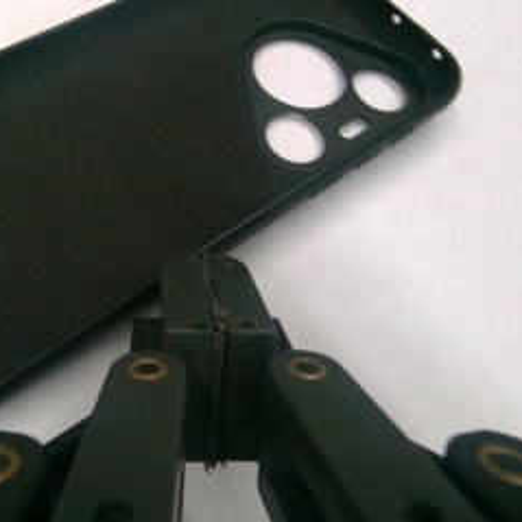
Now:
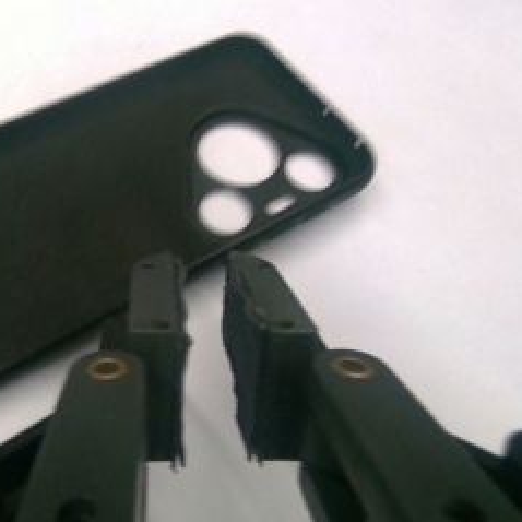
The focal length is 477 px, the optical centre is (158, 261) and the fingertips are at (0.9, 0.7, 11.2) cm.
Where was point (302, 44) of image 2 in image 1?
out of view
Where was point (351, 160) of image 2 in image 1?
[428, 77]
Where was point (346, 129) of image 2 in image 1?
[419, 41]
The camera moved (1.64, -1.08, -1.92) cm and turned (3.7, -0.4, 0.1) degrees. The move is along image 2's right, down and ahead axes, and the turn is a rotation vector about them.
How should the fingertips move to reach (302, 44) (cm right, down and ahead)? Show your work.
Same point in image 1: out of view, so can't triangulate
Depth ≈ 19.6 cm
Right of the camera = (x - centre x) × depth / focal length = (302 - 158) × 19.6 / 477 = 5.9 cm
Down from the camera = (y - centre y) × depth / focal length = (44 - 261) × 19.6 / 477 = -8.9 cm
Offset = (right, down, depth) - fingertips = (5.9, -8.9, 19.6) - (0.9, 0.7, 11.2) = (5.0, -9.6, 8.4) cm
Is that point where the fingertips would close? no
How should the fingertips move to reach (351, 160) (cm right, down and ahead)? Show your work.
Same point in image 1: (428, 77)
Lens distortion: small
Without the rotation = (428, 77) rotated by (-3.7, 0.4, -0.1) degrees = (426, 110)
Disparity in x = 426 - 351 = 75 px
Pixels from centre = 426 - 158 = 268 px
Depth = (focal length × move right - pixels from centre × move ahead) / disparity = (477 × 1.64 - 268 × (-1.92)) / 75 = (782.28 - (-514.56)) / 75 = 1296.84 / 75 = 17.3 cm
Right of the camera = (x - centre x) × depth / focal length = (351 - 158) × 17.3 / 477 = 7.0 cm
Down from the camera = (y - centre y) × depth / focal length = (160 - 261) × 17.3 / 477 = -3.7 cm
Offset = (right, down, depth) - fingertips = (7.0, -3.7, 17.3) - (0.9, 0.7, 11.2) = (6.1, -4.4, 6.1) cm
Is that point where the fingertips would close? no
